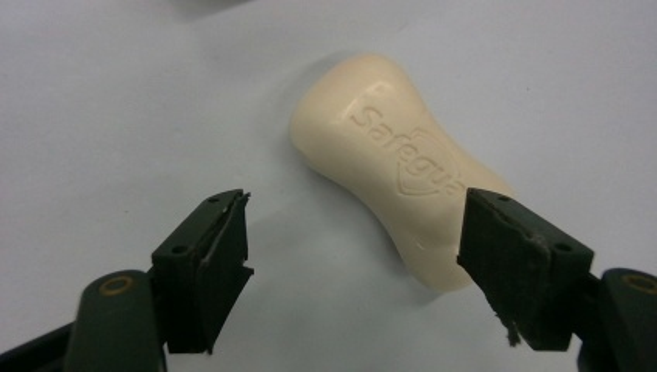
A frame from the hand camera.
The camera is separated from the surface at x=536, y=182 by 16 cm.
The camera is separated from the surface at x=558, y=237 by 7 cm.
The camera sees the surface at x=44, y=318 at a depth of 12 cm.
